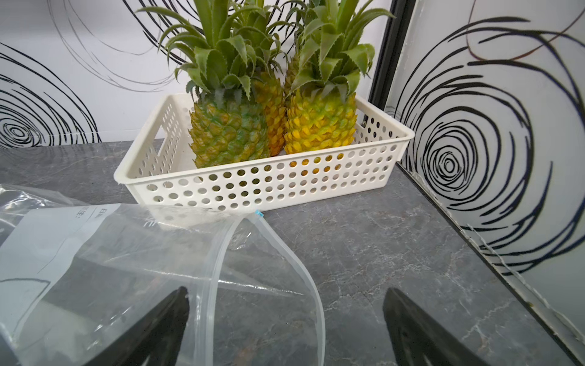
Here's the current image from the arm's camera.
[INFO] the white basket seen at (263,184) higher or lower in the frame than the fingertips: higher
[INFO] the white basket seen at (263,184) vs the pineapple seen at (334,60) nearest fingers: the white basket
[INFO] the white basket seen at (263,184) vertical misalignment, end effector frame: down: 2.4 cm
